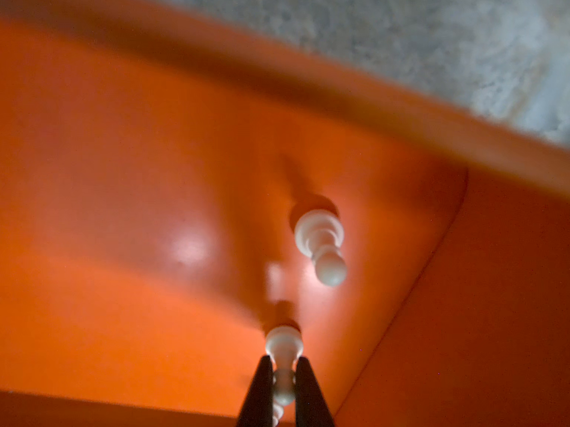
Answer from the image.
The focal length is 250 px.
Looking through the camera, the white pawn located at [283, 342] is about 9.6 cm away.
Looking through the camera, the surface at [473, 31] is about 6.8 cm away.
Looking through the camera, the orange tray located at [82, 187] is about 7.5 cm away.
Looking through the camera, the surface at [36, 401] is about 11.5 cm away.
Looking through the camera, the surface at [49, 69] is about 6.3 cm away.
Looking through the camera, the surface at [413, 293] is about 9.6 cm away.
